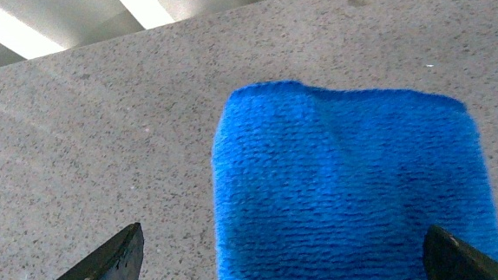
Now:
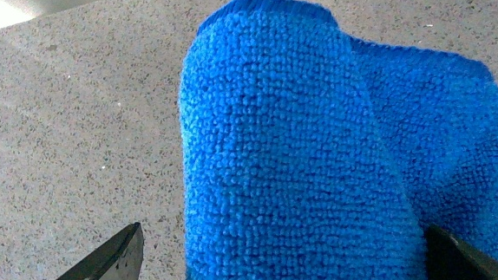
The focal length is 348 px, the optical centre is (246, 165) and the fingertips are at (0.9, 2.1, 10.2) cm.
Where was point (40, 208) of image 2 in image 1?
[73, 224]
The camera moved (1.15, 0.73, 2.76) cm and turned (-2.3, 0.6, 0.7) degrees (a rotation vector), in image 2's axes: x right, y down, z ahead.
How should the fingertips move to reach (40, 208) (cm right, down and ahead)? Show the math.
In image 1: (73, 224)
Lens distortion: small
Corrected for the turn = (73, 224) rotated by (2.3, -0.6, -0.7) degrees = (70, 212)
Disparity in x = 70 - 40 = 30 px
Pixels from centre = 70 - 246 = -176 px
Depth = (focal length · move right - pixels from centre · move ahead) / disparity = (348 · 1.15 - (-176) · 2.76) / 30 = (400.2 - (-485.76)) / 30 = 885.96 / 30 = 29.5 cm
Right of the camera ≈ -17.7 cm
Down from the camera ≈ 3.7 cm
From the fingertips = (right, down, depth) - fingertips = (-17.7, 3.7, 29.5) - (0.9, 2.1, 10.2) = (-18.6, 1.6, 19.3) cm
Between the fingers? no
